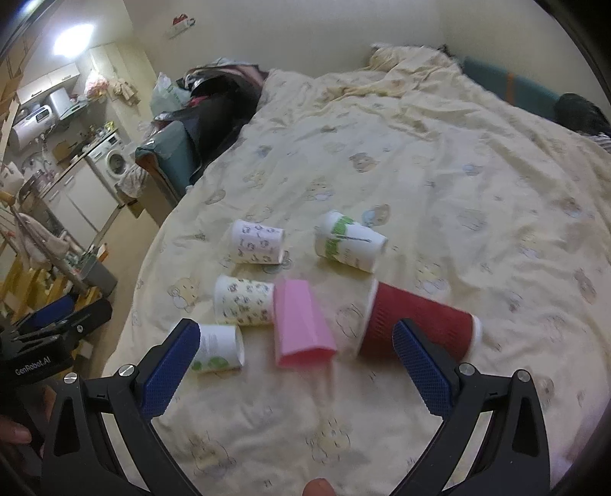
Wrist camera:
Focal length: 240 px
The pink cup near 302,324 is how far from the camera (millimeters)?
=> ~235 mm.
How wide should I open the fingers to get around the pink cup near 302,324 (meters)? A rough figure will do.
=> ~0.05 m.
